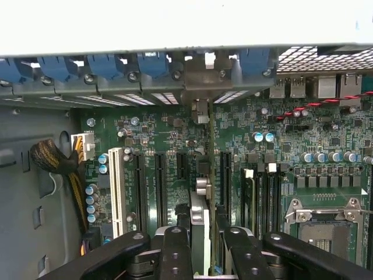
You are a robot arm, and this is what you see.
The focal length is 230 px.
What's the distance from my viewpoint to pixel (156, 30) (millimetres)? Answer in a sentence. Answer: The depth of pixel (156, 30) is 63 millimetres.
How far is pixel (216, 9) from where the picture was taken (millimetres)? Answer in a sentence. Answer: The z-distance from the camera to pixel (216, 9) is 62 millimetres.
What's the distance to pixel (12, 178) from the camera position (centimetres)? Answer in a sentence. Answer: Pixel (12, 178) is at a depth of 14.1 centimetres.
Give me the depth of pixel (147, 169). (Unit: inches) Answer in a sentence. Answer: Seen from the camera, pixel (147, 169) lies at a depth of 8.6 inches.
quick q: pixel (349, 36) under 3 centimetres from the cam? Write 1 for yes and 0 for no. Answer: 0
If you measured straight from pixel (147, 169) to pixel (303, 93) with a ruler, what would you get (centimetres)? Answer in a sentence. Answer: Between pixel (147, 169) and pixel (303, 93), the distance is 15.5 centimetres.
